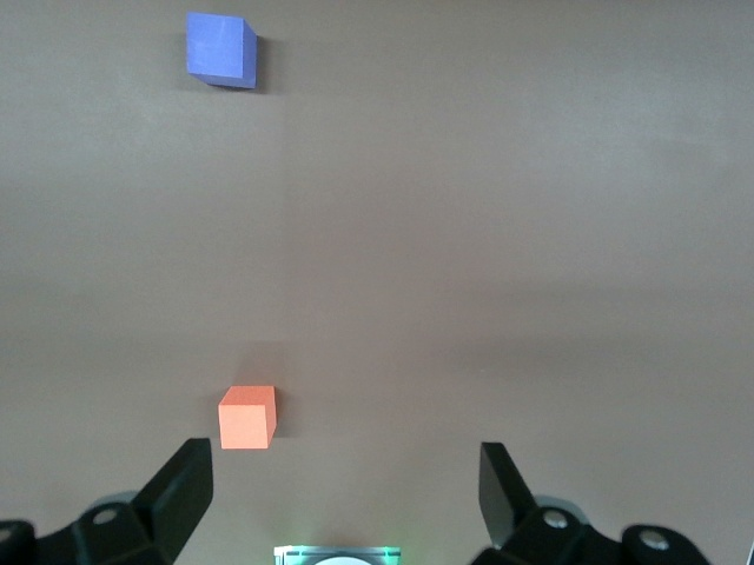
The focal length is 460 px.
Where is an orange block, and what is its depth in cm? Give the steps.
Location: (247, 418)
Opposite edges: (247, 386), (247, 449)
Apparent size = 449 - 386 = 63 px
Physical size: about 8.2 cm
Distance = focal length * physical size / apparent size = 460 * 8.2 / 63 = 59.9 cm
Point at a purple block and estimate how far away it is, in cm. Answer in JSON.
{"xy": [220, 50], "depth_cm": 48.3}
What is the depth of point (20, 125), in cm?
54.8
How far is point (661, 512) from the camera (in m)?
0.713
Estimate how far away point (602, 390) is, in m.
0.659
